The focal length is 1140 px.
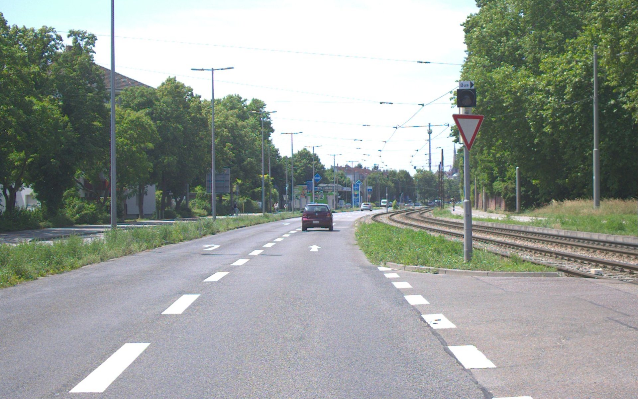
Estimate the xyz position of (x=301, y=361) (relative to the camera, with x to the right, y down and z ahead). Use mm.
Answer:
(-148, 1547, 10705)

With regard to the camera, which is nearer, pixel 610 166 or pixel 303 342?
pixel 303 342

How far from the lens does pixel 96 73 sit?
7735 centimetres

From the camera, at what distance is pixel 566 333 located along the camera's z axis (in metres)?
12.1

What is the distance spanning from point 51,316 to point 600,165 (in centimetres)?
6625

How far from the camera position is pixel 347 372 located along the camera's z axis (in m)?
9.97

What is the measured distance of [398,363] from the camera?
1055cm

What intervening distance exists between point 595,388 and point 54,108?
61.9 m

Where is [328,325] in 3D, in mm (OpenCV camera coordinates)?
(140, 1558, 13785)

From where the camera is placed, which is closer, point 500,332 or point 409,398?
point 409,398

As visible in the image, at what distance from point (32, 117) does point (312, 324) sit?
156 feet

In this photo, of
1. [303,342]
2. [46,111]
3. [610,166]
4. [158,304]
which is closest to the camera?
[303,342]

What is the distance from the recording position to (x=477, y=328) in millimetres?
12955

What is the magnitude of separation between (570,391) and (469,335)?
12.3 feet

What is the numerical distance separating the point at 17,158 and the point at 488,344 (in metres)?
54.4

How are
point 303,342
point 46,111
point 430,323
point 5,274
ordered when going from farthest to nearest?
point 46,111 → point 5,274 → point 430,323 → point 303,342

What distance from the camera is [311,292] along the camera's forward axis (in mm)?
19106

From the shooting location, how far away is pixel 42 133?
221ft

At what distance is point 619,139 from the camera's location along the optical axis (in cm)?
7699

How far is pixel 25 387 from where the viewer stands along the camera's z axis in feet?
30.9

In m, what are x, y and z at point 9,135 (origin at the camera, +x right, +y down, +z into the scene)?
(-16.09, -3.11, 59.67)

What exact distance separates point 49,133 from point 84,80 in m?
10.4

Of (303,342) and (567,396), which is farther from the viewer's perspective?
(303,342)
